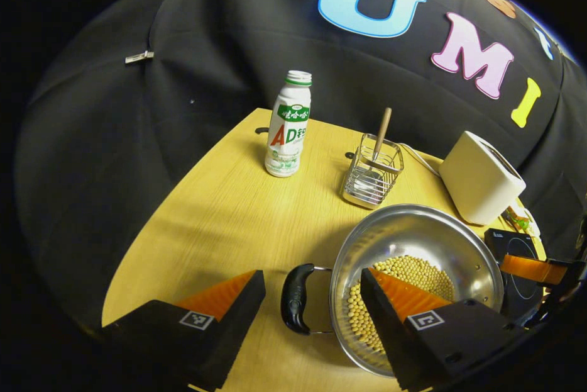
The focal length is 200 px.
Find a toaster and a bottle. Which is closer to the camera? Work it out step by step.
Toaster: at (479, 178), depth ≈ 34.8 cm
Bottle: at (288, 124), depth ≈ 27.6 cm
Comparison: 27.6 < 34.8
Closer to the camera: bottle
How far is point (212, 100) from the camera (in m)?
0.548
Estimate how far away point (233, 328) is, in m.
0.072
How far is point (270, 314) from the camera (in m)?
0.170
